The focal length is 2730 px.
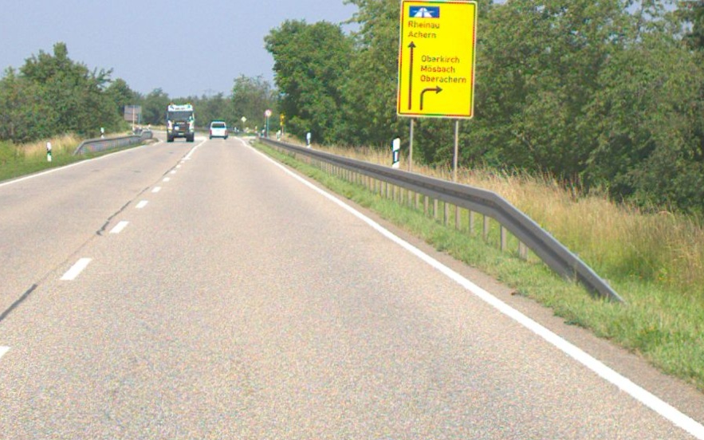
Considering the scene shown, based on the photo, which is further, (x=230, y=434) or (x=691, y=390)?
(x=691, y=390)

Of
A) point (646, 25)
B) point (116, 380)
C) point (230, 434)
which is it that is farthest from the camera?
point (646, 25)

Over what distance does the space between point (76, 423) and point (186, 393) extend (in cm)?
160

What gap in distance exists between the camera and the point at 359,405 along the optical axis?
580 inches

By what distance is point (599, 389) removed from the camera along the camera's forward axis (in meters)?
15.8

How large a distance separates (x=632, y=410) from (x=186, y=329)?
222 inches

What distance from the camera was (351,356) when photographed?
17791 mm

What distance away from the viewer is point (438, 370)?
665 inches

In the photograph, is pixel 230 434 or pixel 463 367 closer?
pixel 230 434

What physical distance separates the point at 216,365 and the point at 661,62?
44335mm

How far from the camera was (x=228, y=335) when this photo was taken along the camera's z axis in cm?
1932

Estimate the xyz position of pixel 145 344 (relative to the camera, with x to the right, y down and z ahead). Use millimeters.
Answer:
(-1399, 840, 18488)

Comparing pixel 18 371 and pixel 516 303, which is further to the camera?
pixel 516 303

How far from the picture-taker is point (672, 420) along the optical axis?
1421 centimetres

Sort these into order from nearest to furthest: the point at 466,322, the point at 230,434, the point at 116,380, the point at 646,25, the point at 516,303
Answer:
1. the point at 230,434
2. the point at 116,380
3. the point at 466,322
4. the point at 516,303
5. the point at 646,25

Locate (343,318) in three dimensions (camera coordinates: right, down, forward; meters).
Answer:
(-0.07, 0.76, 21.13)

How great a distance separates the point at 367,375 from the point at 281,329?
3.34m

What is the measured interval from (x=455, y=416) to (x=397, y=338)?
5.10 meters

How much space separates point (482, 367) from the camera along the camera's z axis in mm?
17049

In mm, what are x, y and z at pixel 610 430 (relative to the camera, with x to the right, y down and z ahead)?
(1290, 1043, 13713)

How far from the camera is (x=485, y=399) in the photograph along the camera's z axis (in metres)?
15.2

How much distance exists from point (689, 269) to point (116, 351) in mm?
12138

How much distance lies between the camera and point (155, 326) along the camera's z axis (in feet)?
66.0
